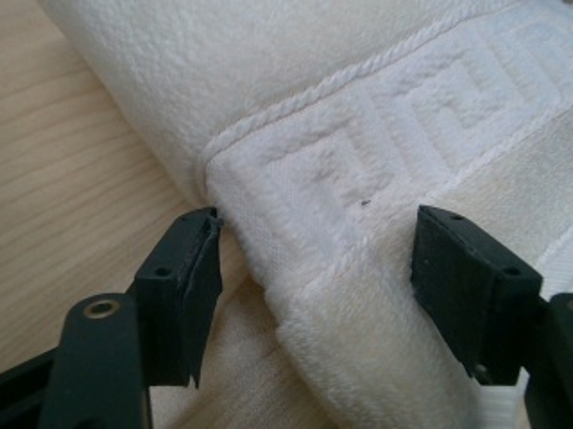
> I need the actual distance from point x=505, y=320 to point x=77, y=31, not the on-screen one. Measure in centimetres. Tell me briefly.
Measured point to point, point x=505, y=320 and point x=77, y=31 are 13.8 cm apart.
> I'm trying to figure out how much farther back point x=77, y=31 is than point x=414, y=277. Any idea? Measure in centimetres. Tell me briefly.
The depth gap between point x=414, y=277 and the farther point x=77, y=31 is 2.8 cm.
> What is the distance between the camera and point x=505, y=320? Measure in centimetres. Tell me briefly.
Point x=505, y=320 lies at roughly 6.8 cm from the camera.
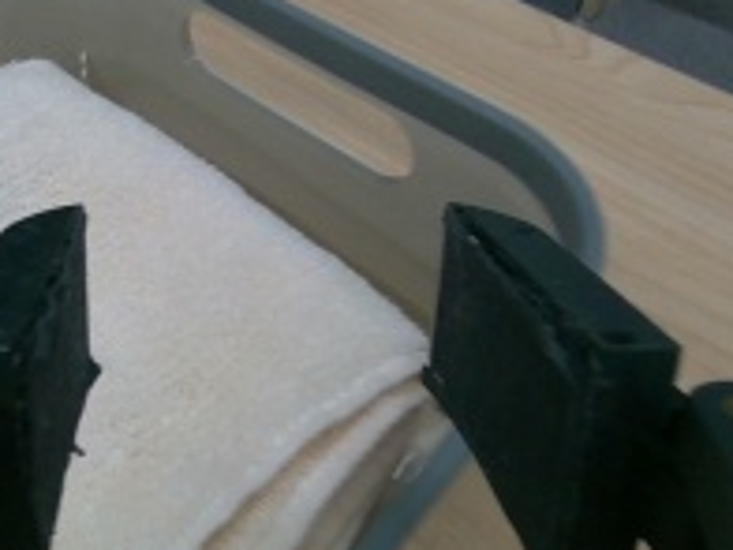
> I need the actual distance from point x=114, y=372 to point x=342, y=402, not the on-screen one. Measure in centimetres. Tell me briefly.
Measured point to point, point x=114, y=372 and point x=342, y=402 are 4.9 cm apart.
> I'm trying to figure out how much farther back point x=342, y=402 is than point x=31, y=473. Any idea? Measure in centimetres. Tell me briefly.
The depth gap between point x=31, y=473 and the farther point x=342, y=402 is 10.4 cm.
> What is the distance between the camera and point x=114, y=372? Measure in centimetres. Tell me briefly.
Point x=114, y=372 lies at roughly 17.2 cm from the camera.
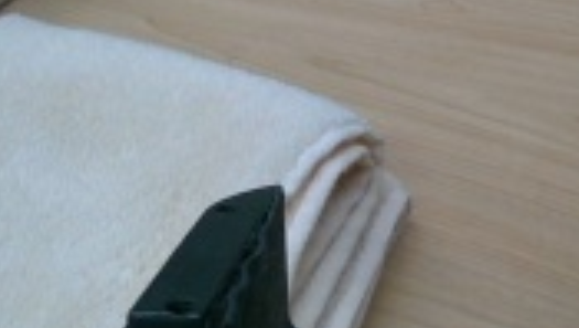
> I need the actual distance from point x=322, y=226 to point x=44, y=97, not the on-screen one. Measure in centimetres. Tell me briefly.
Measured point to point, point x=322, y=226 and point x=44, y=97 are 9.2 cm apart.
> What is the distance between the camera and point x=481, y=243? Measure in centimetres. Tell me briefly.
Point x=481, y=243 lies at roughly 22.7 cm from the camera.
